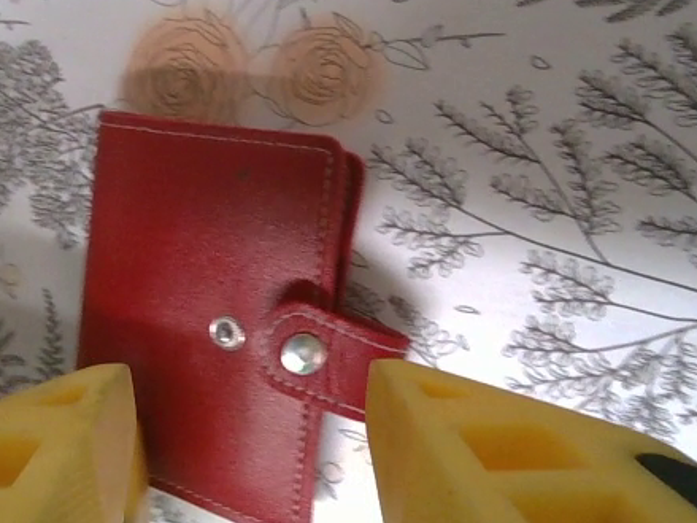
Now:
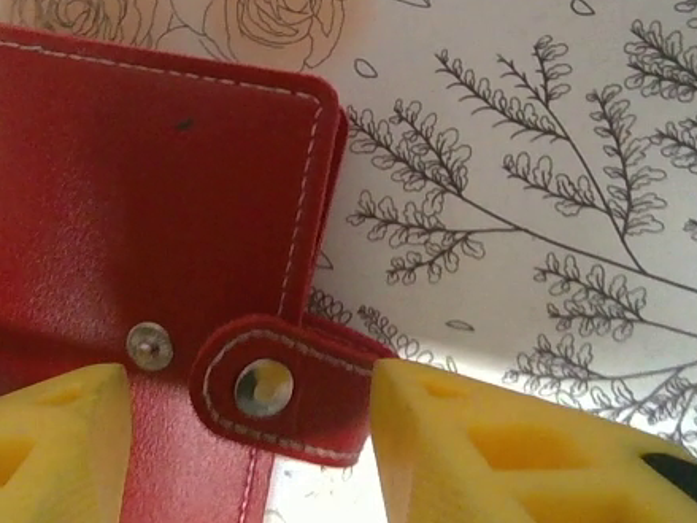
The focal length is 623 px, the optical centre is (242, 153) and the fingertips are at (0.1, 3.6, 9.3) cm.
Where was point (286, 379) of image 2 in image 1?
[319, 349]
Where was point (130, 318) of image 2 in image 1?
[213, 313]
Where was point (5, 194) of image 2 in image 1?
[126, 229]
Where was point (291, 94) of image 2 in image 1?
[310, 149]
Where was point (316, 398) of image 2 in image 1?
[340, 362]
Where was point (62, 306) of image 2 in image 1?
[167, 305]
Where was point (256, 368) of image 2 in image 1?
[296, 341]
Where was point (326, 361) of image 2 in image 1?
[346, 334]
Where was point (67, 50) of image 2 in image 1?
[163, 128]
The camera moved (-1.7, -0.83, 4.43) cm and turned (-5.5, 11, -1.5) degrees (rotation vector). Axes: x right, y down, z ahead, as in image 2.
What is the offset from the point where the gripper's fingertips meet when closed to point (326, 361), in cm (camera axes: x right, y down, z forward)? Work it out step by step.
Same point in image 1: (346, 334)
Lens distortion: small
Corrected for the turn = (346, 334) rotated by (5.5, -11, 1.5) degrees = (221, 270)
Shift in x = 221 − 326 = -105 px
Pixels from centre = 221 − 242 = -21 px
Depth = (focal length × move right − pixels from centre × move ahead) ÷ shift = (623 × (-1.7) − (-21) × 4.43) ÷ (-105) = (-1059.1 − (-93.03)) ÷ (-105) = -966.07 ÷ (-105) = 9.2 cm
Right of the camera = (x − centre x) × depth ÷ focal length = (326 − 242) × 9.2 ÷ 623 = 1.2 cm
Down from the camera = (y − centre y) × depth ÷ focal length = (361 − 153) × 9.2 ÷ 623 = 3.1 cm
Offset = (right, down, depth) − fingertips = (1.2, 3.1, 9.2) − (0.1, 3.6, 9.3) = (1.1, -0.5, -0.1) cm
Between the fingers? yes
